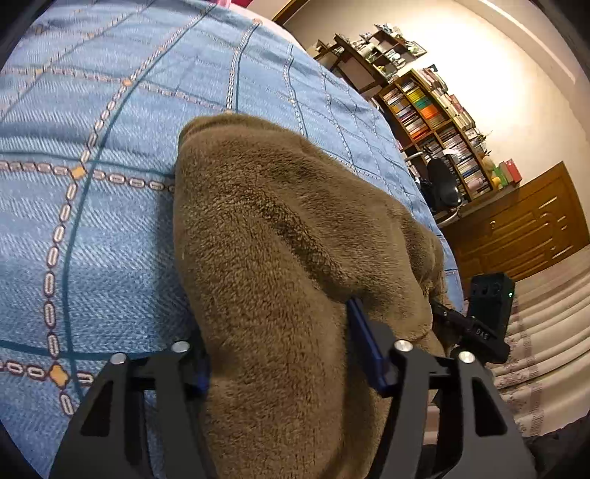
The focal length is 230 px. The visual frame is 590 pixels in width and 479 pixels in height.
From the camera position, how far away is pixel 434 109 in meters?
1.76

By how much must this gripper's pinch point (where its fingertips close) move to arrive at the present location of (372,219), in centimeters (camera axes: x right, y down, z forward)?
(4.9, -4.9, 0.2)

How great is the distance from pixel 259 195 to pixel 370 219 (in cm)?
6.8

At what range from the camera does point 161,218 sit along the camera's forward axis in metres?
0.15

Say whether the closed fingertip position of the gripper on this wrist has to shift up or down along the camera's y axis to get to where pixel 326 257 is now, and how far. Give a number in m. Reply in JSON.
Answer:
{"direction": "up", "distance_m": 0.028}

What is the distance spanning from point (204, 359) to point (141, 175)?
14.8 cm

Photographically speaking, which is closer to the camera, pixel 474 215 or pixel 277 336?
pixel 277 336

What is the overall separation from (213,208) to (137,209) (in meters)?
0.08

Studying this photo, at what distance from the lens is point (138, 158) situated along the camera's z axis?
0.486 feet

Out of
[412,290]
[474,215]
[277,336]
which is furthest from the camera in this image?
[474,215]

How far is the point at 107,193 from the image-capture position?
121mm

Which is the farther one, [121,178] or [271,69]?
[271,69]

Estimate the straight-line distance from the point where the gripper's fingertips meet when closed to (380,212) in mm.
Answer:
83

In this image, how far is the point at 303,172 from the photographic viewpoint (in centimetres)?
12.9

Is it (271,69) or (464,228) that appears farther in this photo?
(464,228)

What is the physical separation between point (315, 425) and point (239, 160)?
132mm

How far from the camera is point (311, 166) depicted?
133mm

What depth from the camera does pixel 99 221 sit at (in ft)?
0.36

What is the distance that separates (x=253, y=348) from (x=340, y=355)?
0.04 m

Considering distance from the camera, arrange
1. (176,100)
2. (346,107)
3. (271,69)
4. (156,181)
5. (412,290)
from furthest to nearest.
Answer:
(346,107), (271,69), (176,100), (156,181), (412,290)

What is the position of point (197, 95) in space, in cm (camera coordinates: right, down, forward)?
(-11.9, -18.5, 22.3)

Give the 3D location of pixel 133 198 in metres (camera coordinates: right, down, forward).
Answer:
(-0.117, -0.033, 0.136)

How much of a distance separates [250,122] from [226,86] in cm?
21.0

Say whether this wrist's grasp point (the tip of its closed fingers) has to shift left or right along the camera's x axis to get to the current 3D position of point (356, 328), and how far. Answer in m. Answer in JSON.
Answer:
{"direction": "right", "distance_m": 0.029}

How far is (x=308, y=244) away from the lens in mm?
105

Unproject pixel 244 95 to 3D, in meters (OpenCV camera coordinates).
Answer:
(-0.074, -0.229, 0.292)

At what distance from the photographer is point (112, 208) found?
12.1 cm
